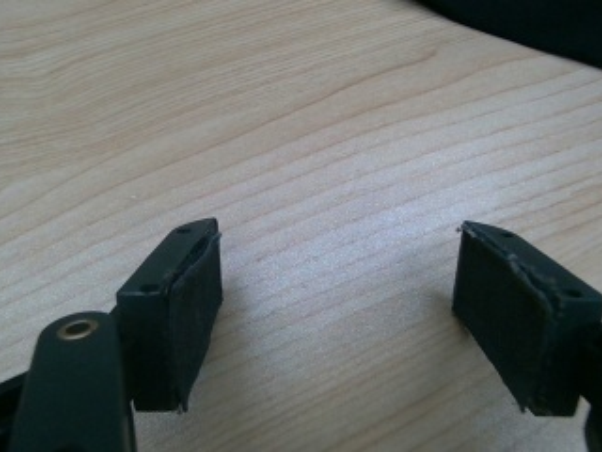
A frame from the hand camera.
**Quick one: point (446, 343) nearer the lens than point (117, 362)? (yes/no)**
No.

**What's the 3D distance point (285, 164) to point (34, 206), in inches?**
3.0

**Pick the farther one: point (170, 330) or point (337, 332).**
point (337, 332)

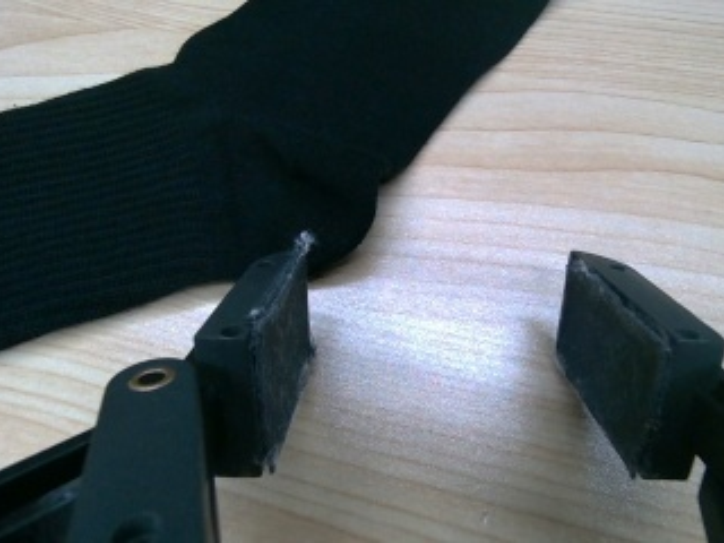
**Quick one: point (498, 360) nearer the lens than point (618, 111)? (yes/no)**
Yes.

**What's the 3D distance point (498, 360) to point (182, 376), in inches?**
2.5

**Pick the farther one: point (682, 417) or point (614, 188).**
point (614, 188)

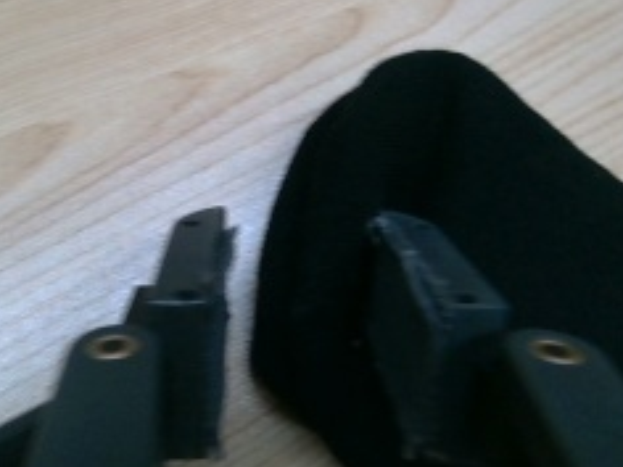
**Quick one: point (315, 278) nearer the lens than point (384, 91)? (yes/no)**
Yes.

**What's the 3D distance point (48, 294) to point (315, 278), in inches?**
2.0

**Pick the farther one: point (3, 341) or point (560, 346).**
point (3, 341)

